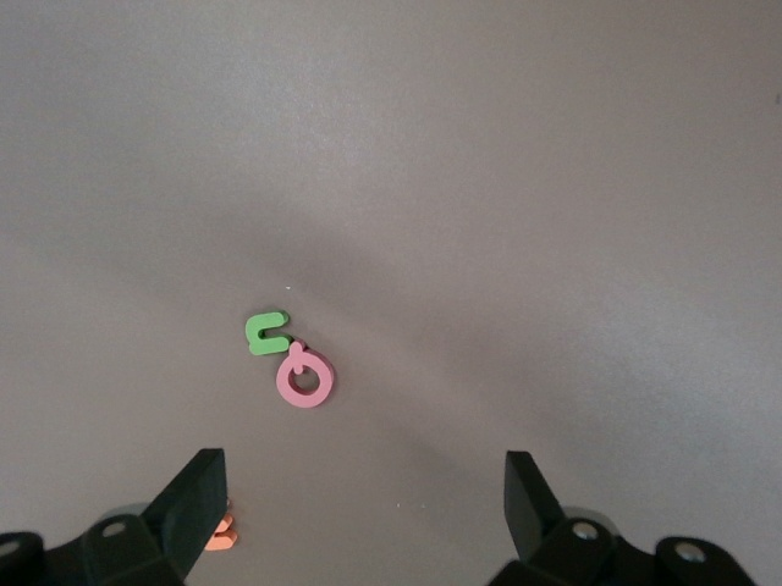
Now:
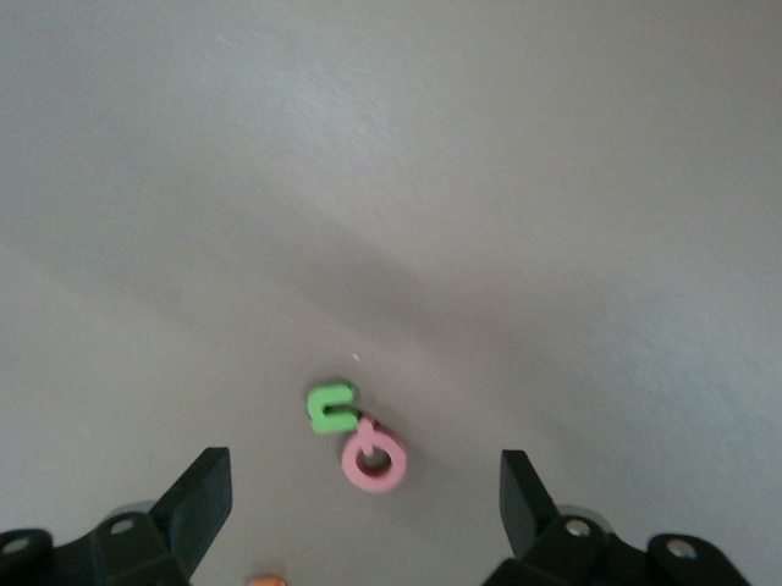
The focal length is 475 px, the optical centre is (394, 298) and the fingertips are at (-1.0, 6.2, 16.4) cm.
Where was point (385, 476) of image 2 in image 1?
[313, 392]
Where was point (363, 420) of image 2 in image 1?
[294, 343]
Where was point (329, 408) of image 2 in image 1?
[265, 333]
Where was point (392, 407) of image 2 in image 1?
[321, 333]
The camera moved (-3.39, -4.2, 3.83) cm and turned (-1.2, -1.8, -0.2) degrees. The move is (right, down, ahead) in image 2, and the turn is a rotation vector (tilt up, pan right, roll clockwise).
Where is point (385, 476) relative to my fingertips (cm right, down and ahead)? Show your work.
Same point in image 1: (313, 392)
Lens distortion: small
Corrected for the turn = (313, 392) rotated by (1.2, 1.8, 0.2) degrees = (328, 381)
Shift in y = 381 - 476 = -95 px
Pixels from centre = 381 - 298 = 83 px
Depth = (focal length · move down - pixels from centre · move ahead) / shift = (475 · (-4.2) - 83 · 3.83) / (-95) = (-1995 - 317.89) / (-95) = -2312.89 / (-95) = 24.3 cm
Right of the camera = (x - centre x) · depth / focal length = (385 - 394) · 24.3 / 475 = -0.5 cm
Down from the camera = (y - centre y) · depth / focal length = (476 - 298) · 24.3 / 475 = 9.1 cm
Offset = (right, down, depth) - fingertips = (-0.5, 9.1, 24.3) - (-1.0, 6.2, 16.4) = (0.5, 2.9, 7.9) cm
Would closing now pinch that exact spot? no
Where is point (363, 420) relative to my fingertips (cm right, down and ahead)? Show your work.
Same point in image 1: (294, 343)
Lens distortion: small
Corrected for the turn = (294, 343) rotated by (1.2, 1.8, 0.2) degrees = (310, 332)
Shift in y = 332 - 420 = -88 px
Pixels from centre = 332 - 298 = 34 px
Depth = (focal length · move down - pixels from centre · move ahead) / shift = (475 · (-4.2) - 34 · 3.83) / (-88) = (-1995 - 130.22) / (-88) = -2125.22 / (-88) = 24.2 cm
Right of the camera = (x - centre x) · depth / focal length = (363 - 394) · 24.2 / 475 = -1.6 cm
Down from the camera = (y - centre y) · depth / focal length = (420 - 298) · 24.2 / 475 = 6.2 cm
Offset = (right, down, depth) - fingertips = (-1.6, 6.2, 24.2) - (-1.0, 6.2, 16.4) = (-0.6, 0.0, 7.8) cm
Would closing now pinch that exact spot? no
